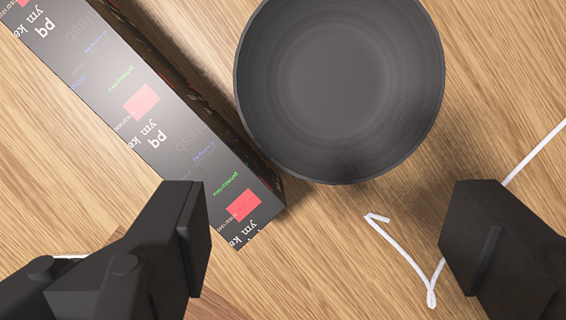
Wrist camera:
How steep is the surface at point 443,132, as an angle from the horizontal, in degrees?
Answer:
0
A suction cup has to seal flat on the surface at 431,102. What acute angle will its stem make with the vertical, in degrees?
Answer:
56
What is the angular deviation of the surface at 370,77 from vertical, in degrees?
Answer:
90
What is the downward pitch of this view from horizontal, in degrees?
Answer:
81
